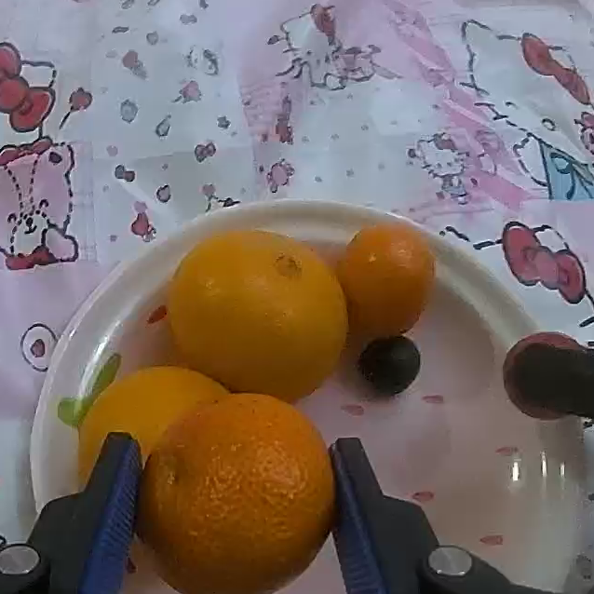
Question: What is the camera-frame offset (left/right, up/down, forward/back) of the white plate located at (507, 548) relative to the dark berry located at (388, 364)? Report lengths in cm. Use signs: + is left and down and forward.
Answer: (-4.3, 6.8, -3.0)

Question: width of the dark berry less than 1 cm?
Answer: Nope

